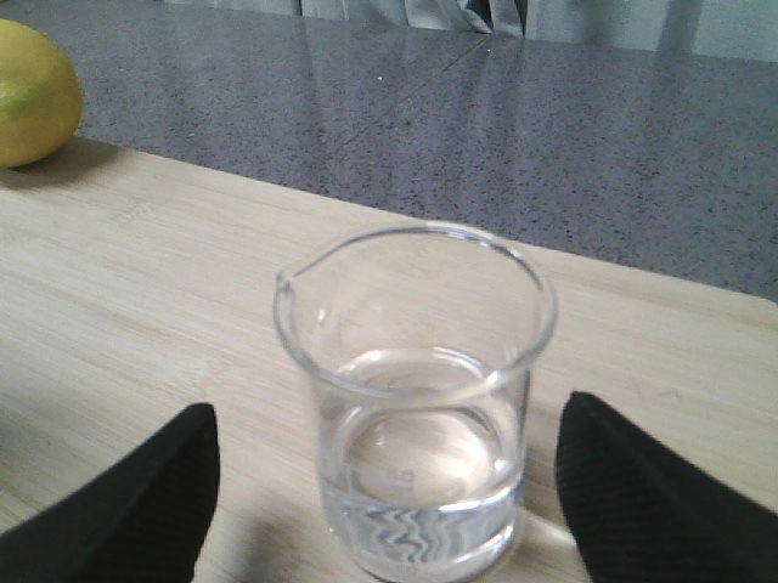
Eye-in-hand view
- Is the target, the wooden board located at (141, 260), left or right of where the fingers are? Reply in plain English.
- To line up with the wooden board, the gripper must shift left.
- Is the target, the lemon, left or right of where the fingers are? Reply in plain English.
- To line up with the lemon, the gripper must shift left.
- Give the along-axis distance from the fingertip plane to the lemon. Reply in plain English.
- Along the tool axis, the lemon sits beyond the tool tip by 0.176 m.
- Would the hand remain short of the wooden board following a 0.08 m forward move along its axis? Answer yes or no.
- yes
